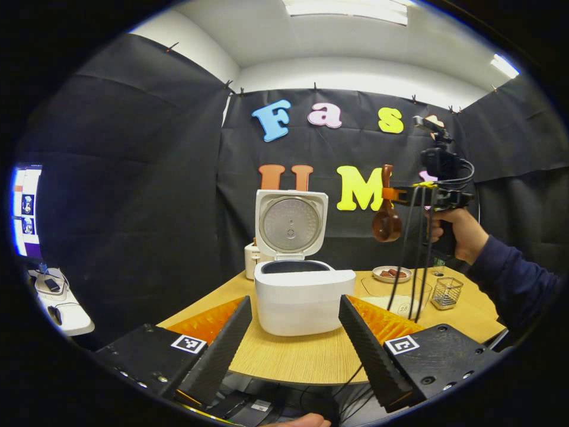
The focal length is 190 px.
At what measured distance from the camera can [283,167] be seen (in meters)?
1.06

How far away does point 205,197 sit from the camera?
0.98m

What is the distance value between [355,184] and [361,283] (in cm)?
62.3

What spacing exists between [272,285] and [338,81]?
148.8 centimetres

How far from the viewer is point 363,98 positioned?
0.98m

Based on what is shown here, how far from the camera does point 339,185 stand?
1026 millimetres

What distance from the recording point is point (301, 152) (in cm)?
106.0

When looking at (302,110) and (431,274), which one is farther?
(302,110)

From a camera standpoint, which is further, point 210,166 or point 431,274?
point 210,166

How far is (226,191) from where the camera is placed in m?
1.05

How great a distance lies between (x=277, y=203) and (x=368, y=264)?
73.0 cm

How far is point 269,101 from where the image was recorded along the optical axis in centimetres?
107.5

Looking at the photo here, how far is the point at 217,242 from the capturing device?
3.411 feet

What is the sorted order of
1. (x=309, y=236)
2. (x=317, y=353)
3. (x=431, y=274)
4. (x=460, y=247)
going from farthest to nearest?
(x=431, y=274) > (x=309, y=236) > (x=317, y=353) > (x=460, y=247)

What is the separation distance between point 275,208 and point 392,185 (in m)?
0.79

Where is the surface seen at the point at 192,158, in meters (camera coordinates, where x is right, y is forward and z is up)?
(-0.497, 0.891, 0.335)

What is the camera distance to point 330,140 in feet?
3.41

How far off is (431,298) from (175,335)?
0.68 m

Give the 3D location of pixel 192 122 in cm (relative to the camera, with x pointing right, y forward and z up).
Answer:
(-52.6, 85.2, 57.3)

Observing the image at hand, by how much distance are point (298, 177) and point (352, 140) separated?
0.42 metres

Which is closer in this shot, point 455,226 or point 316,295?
point 455,226

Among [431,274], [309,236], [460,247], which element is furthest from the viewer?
[431,274]

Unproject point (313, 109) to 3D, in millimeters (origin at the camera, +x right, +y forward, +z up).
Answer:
(168, 1045, 769)
